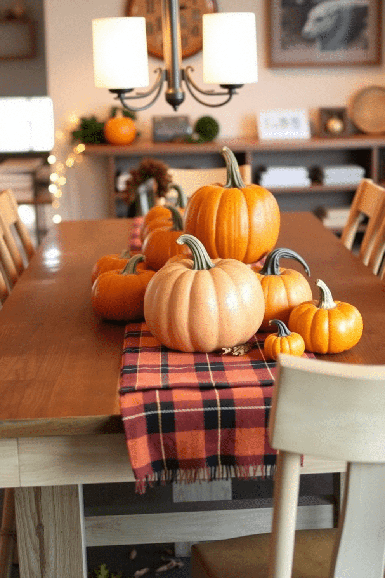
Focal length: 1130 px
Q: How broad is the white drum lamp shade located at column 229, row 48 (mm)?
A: 134 millimetres
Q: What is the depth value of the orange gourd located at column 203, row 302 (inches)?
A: 83.2 inches
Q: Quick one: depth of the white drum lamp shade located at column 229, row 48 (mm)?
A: 2811 millimetres
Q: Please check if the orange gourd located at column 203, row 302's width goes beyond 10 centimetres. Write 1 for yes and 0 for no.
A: 1
